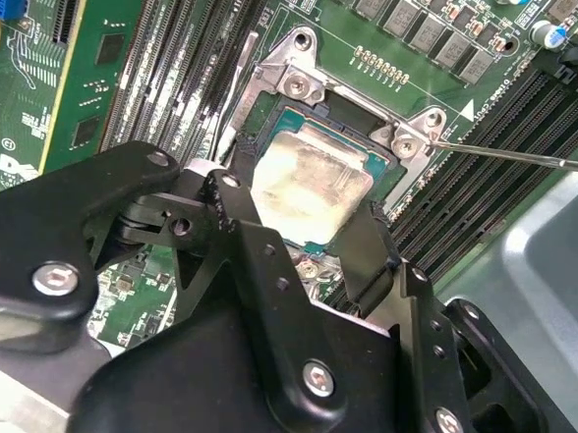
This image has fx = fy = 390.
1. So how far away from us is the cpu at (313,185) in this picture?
approx. 15 centimeters
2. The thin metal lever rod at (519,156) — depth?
approx. 11 centimeters
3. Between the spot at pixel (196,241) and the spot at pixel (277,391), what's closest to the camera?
the spot at pixel (277,391)
